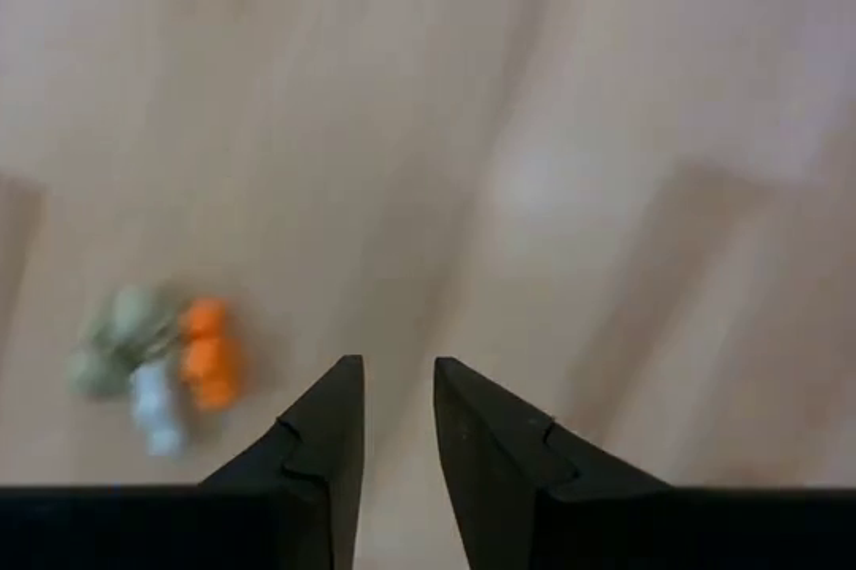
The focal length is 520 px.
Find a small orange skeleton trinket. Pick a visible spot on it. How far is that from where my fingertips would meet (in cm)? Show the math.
Where the fingertips would meet: pixel (400, 379), depth: about 11.0 cm
Small orange skeleton trinket: pixel (210, 371), depth: about 16.9 cm
Forward = object depth - fingertip depth = 16.9 - 11.0 = 5.9 cm
Right of the fingertips: about -5.7 cm
Down from the fingertips: about 0.8 cm
Distance = sqrt(forward^2 + right^2 + down^2) = sqrt(5.9^2 + (-5.7)^2 + 0.8^2) = 8.2 cm
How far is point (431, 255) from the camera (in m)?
0.174
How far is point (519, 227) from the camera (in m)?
0.171
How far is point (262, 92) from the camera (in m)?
0.171
